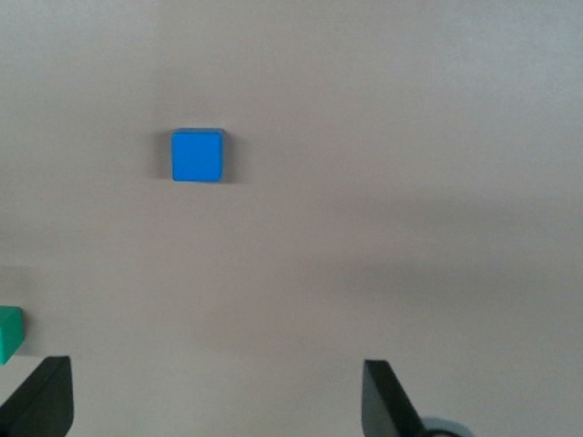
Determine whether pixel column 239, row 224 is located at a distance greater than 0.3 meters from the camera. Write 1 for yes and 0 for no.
1

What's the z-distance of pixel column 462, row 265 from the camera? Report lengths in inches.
That's 23.8 inches.

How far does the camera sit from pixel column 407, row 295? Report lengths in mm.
About 612 millimeters.

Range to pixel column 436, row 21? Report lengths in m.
It's roughly 0.518 meters from the lens.

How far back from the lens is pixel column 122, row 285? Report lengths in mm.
It's 581 millimeters away.

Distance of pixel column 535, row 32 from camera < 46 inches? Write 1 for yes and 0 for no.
1

